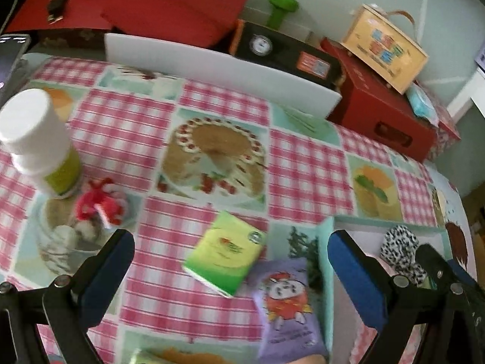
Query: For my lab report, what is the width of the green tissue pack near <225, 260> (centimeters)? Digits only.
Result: 4.8
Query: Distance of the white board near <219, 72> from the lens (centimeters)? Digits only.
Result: 34.0
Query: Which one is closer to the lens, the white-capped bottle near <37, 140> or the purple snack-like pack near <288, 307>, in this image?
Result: white-capped bottle
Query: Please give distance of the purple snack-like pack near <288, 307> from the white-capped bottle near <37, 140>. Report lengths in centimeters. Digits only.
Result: 23.1
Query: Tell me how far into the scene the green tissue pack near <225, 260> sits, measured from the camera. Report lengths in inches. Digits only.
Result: 6.9
